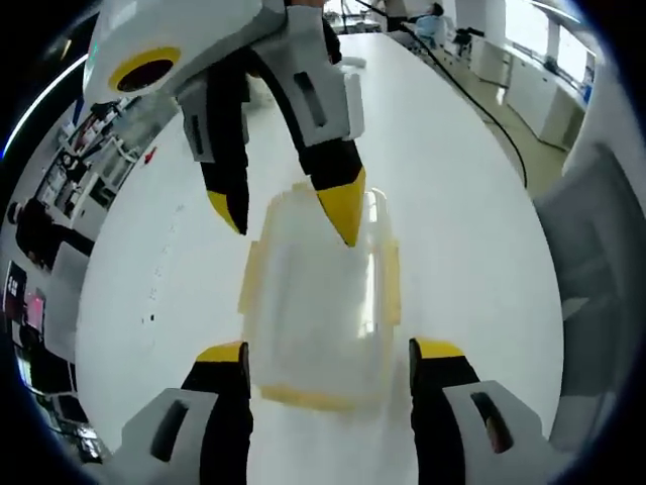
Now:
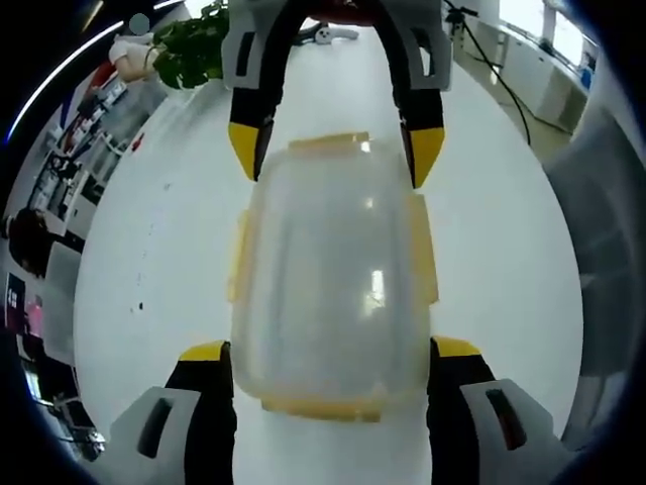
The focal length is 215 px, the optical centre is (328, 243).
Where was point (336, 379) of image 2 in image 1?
[326, 388]
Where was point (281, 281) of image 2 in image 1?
[283, 304]
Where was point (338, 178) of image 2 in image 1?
hidden
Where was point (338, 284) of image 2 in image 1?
[331, 309]
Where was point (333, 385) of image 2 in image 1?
[323, 393]
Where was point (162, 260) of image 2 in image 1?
[174, 276]
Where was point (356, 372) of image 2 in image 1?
[343, 383]
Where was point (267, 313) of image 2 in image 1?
[270, 330]
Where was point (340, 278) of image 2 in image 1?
[333, 304]
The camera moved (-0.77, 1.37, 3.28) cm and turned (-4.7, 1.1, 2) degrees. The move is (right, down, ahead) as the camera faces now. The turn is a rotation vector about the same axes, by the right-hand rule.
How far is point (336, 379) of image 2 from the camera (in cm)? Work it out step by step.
Match in image 1: (326, 388)
Lens distortion: too large to triangulate
Estimated depth: about 14.9 cm
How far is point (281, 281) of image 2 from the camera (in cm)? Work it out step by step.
Match in image 1: (283, 304)
Lens distortion: small
With the camera's turn undone = (283, 304) rotated by (4.7, -1.1, -2) degrees = (281, 287)
Disparity in y = 287 - 281 = 6 px, too small to triangulate
Estimated depth: about 18.8 cm
